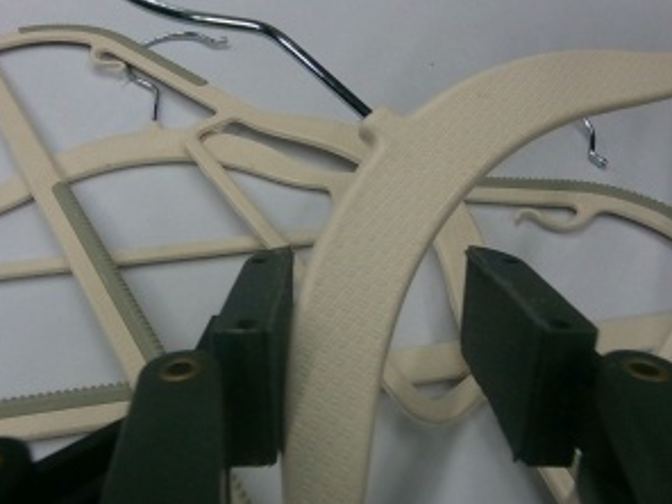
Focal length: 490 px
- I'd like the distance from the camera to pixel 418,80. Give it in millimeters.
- 246 mm.
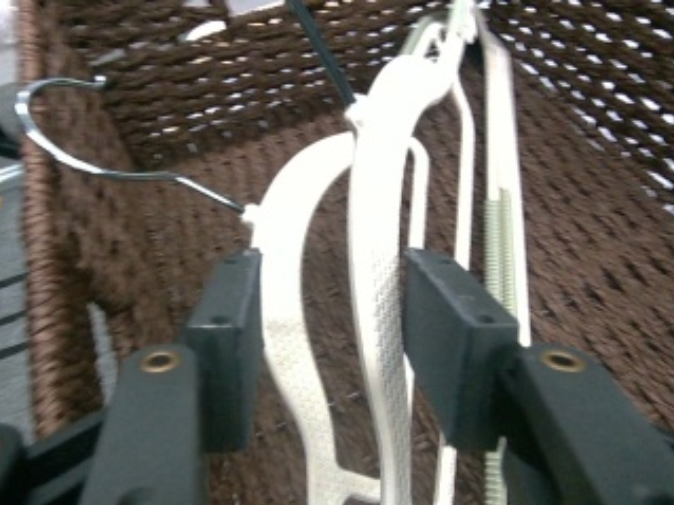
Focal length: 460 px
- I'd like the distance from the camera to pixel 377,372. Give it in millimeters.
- 97 mm.
